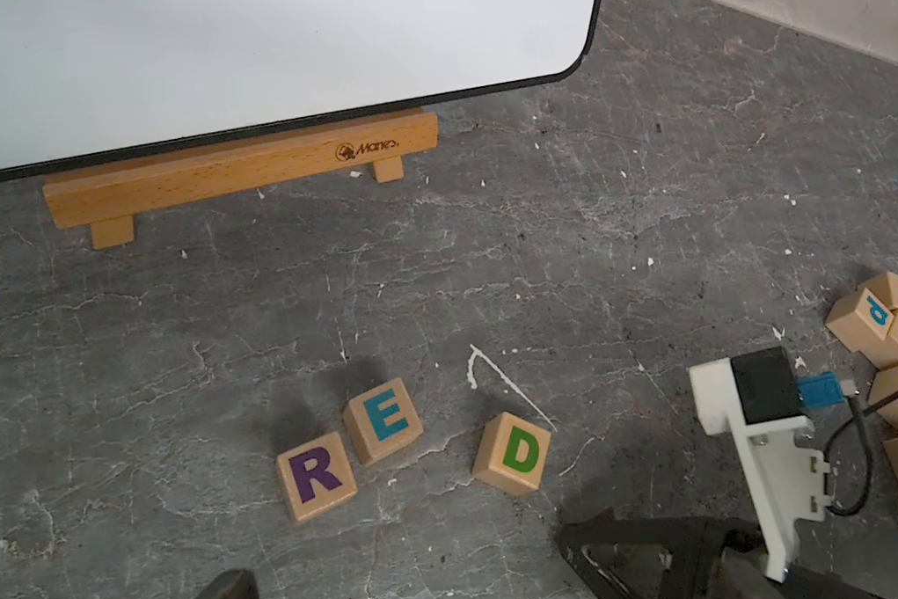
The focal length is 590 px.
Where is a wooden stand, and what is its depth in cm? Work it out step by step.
Position in the image: (95, 197)
Opposite edges: (52, 217), (437, 132)
Size in the image = sqrt((437 - 52)^2 + (217 - 132)^2) = 394 px
Actual size ≈ 18.9 cm
Distance = focal length * actual size / size in the image = 590 * 18.9 / 394 = 28.3 cm
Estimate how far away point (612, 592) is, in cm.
29.1
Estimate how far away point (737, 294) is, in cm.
44.5
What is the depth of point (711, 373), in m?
0.28
